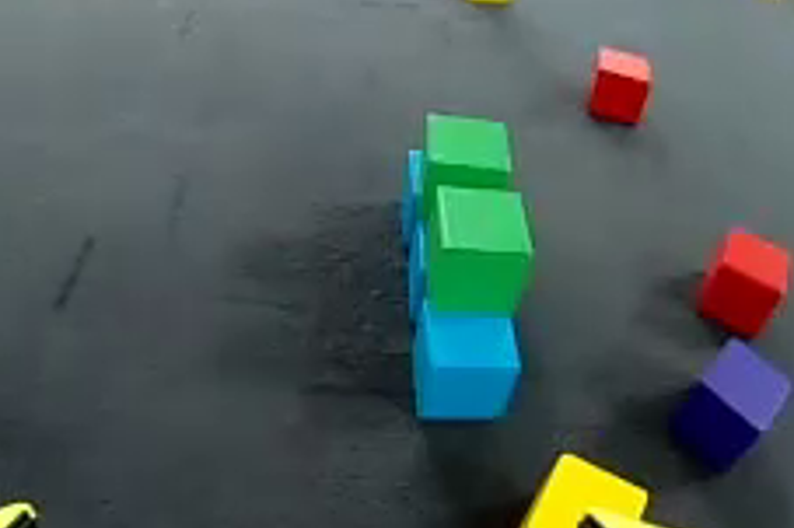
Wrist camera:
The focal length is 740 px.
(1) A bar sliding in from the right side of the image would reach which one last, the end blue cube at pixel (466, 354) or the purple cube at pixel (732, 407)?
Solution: The end blue cube.
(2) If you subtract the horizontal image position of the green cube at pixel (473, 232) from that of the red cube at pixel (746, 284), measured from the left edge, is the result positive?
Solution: Yes.
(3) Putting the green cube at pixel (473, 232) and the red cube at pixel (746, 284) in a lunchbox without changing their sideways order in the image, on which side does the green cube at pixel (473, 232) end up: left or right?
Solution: Left.
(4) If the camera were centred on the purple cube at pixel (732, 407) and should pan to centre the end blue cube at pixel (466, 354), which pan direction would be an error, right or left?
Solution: Right.
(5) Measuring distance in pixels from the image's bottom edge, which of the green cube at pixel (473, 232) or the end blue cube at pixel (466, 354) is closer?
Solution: The end blue cube.
